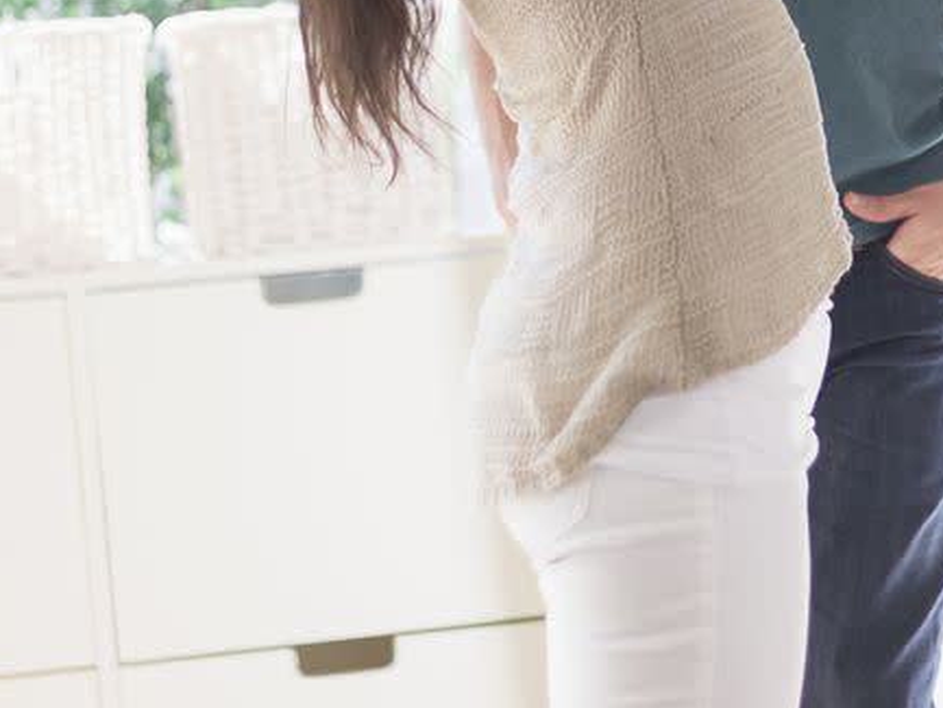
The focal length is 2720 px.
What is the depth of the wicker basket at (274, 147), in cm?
272.7
